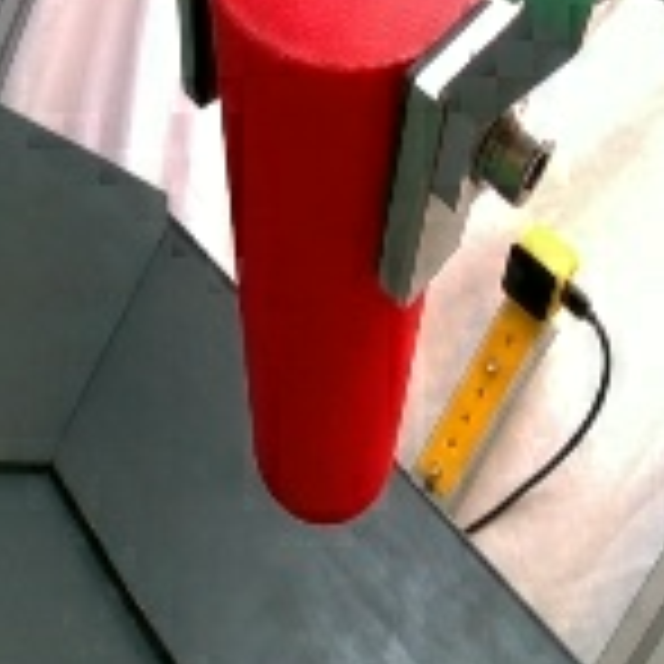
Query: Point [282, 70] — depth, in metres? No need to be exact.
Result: About 0.11 metres
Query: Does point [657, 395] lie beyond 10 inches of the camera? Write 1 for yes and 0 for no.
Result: 1
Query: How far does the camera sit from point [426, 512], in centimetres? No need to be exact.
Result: About 54 centimetres
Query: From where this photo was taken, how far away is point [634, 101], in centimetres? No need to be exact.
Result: About 61 centimetres
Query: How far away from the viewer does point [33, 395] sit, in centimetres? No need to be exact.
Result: About 52 centimetres
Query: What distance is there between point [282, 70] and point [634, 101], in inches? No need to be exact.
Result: About 23 inches
